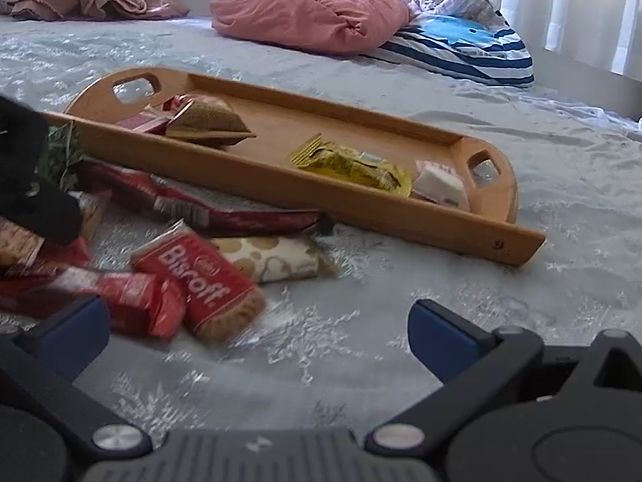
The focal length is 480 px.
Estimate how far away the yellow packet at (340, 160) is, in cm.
36.2
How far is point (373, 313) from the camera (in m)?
0.21
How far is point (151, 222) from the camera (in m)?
0.26
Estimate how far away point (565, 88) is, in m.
1.52
